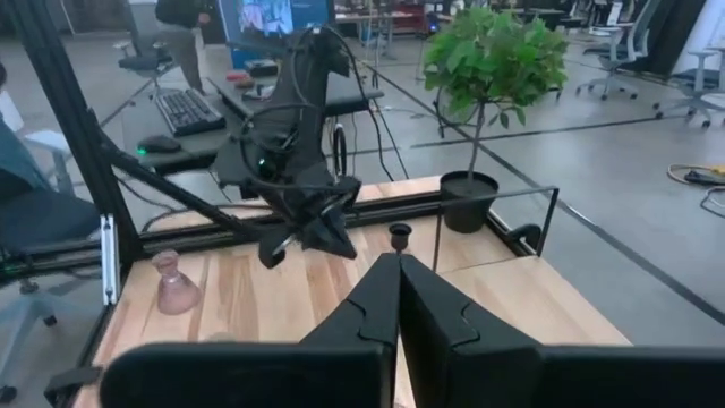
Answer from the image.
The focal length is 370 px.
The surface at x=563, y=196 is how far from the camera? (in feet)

Somewhere near 8.8 feet.

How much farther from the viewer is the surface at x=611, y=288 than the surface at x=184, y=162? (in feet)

Around 2.8 feet deeper.

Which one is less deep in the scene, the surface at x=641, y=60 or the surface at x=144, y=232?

The surface at x=144, y=232, by the look of it.

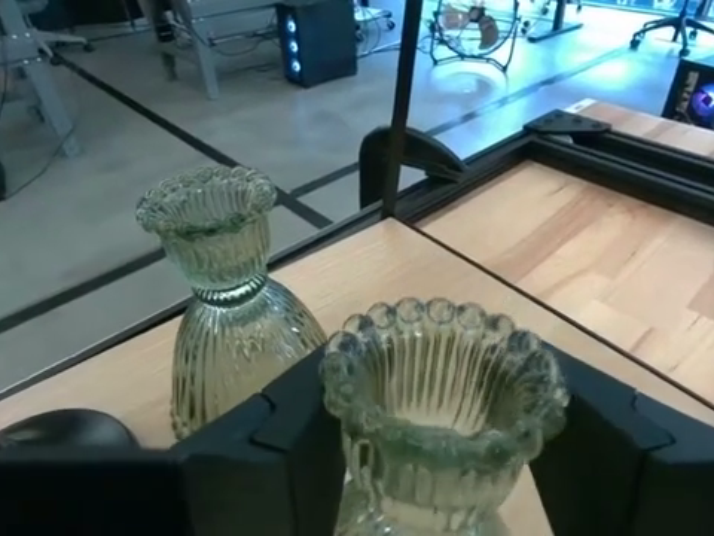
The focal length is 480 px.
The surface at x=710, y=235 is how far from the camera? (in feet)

Somewhere near 1.1 feet.

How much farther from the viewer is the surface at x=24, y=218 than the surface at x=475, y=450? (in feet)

Around 6.9 feet deeper.

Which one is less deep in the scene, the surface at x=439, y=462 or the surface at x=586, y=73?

The surface at x=439, y=462, by the look of it.

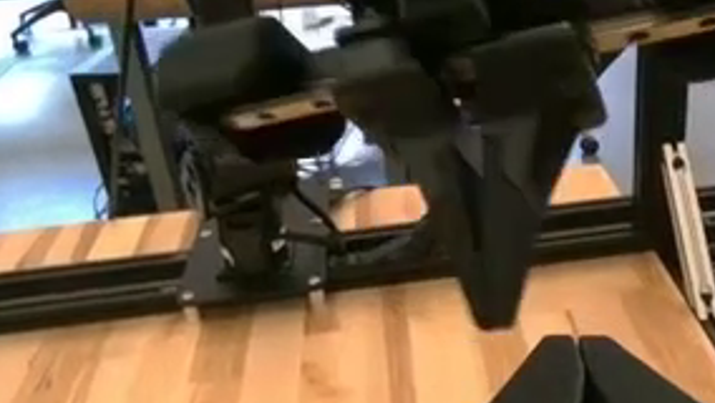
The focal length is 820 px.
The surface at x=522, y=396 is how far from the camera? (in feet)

Somewhere near 0.3 feet.

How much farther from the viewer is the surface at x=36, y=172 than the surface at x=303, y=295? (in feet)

Around 7.9 feet deeper.

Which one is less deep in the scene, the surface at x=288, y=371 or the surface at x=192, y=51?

The surface at x=192, y=51, by the look of it.

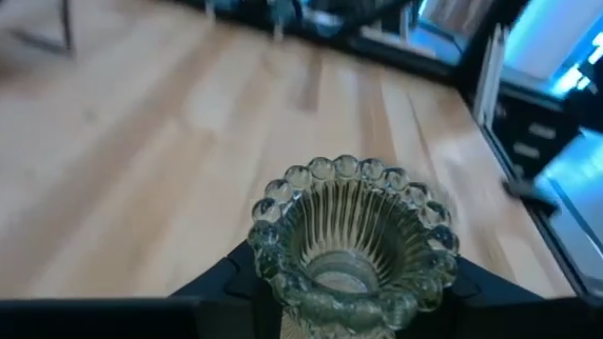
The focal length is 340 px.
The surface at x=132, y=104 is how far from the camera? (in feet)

Somewhere near 1.0 feet.

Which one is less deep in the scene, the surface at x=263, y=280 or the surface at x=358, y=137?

The surface at x=263, y=280, by the look of it.

